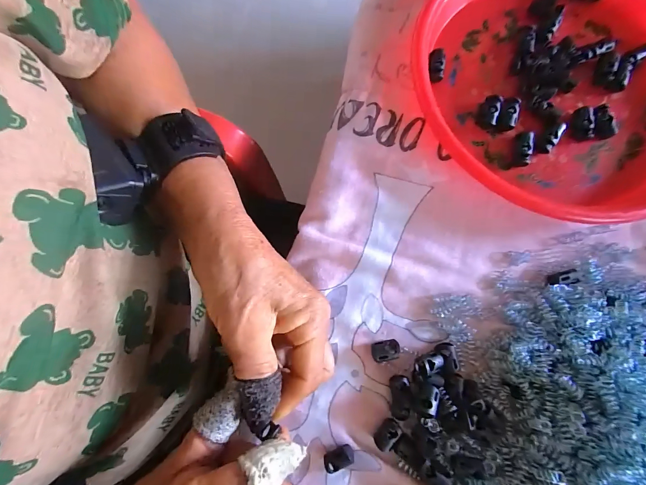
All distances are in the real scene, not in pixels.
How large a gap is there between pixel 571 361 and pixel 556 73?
0.234 metres

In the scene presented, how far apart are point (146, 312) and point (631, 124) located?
0.417 m

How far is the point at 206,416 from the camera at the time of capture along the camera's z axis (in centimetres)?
17.9

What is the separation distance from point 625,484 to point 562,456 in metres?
0.031

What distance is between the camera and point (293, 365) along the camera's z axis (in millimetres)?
187

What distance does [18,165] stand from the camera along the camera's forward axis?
135 millimetres

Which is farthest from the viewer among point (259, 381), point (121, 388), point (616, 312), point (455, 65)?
point (455, 65)

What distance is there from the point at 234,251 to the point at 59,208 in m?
0.082

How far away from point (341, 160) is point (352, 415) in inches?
7.63

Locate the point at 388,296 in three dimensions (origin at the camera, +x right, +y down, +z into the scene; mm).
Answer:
(51, 41, 245)

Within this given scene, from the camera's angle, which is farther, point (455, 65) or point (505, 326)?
point (455, 65)

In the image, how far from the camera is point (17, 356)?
5.65 inches

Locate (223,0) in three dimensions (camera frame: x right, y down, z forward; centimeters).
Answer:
(-44.7, -108.8, 141.9)

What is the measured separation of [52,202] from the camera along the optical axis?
0.145m

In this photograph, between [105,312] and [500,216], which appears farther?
[500,216]

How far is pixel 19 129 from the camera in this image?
0.450ft

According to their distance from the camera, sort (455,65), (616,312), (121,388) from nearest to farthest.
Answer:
(121,388) < (616,312) < (455,65)

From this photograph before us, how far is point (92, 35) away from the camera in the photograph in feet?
0.617

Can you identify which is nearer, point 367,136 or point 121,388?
point 121,388

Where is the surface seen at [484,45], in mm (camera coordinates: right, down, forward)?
(146, -178, 285)

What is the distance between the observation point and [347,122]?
0.265 m

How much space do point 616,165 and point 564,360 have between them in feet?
0.573

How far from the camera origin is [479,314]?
0.237m
